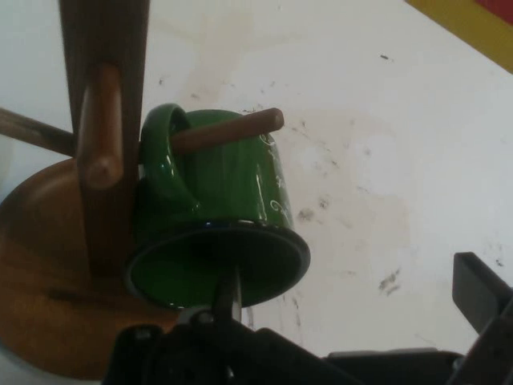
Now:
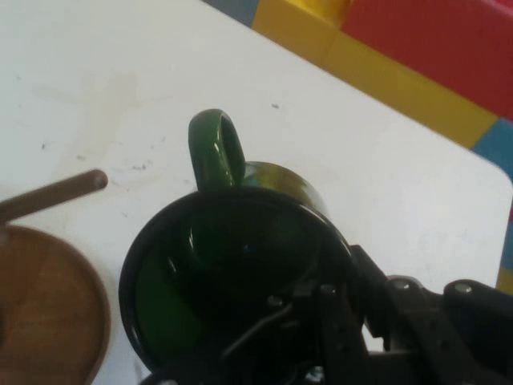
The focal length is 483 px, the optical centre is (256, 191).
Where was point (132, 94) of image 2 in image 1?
[243, 34]
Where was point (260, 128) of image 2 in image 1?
[368, 80]
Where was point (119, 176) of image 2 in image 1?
hidden
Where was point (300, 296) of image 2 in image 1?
moved
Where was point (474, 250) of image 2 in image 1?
out of view
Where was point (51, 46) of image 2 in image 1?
out of view
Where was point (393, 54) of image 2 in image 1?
[498, 11]
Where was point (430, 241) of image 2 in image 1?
out of view
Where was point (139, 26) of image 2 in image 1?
out of view
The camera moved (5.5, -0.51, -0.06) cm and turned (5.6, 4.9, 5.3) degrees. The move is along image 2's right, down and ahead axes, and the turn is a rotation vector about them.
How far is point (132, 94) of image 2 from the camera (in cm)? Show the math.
In image 1: (243, 34)
Lens distortion: small
Without the rotation = (243, 34) rotated by (-5.6, -4.9, -5.3) degrees = (190, 87)
Disparity in x = 190 - 132 = 58 px
Pixels from centre = 190 - 256 = -66 px
Depth = (focal length · move right - pixels from centre · move ahead) / disparity = (483 · 5.5 - (-66) · (-0.06)) / 58 = (2656.5 - 3.96) / 58 = 2652.54 / 58 = 45.7 cm
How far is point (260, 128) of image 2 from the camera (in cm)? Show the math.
In image 1: (368, 80)
Lens distortion: small
Without the rotation = (368, 80) rotated by (-5.6, -4.9, -5.3) degrees = (315, 122)
Disparity in x = 315 - 260 = 55 px
Pixels from centre = 315 - 256 = 59 px
Depth = (focal length · move right - pixels from centre · move ahead) / disparity = (483 · 5.5 - 59 · (-0.06)) / 55 = (2656.5 - (-3.54)) / 55 = 2660.04 / 55 = 48.4 cm
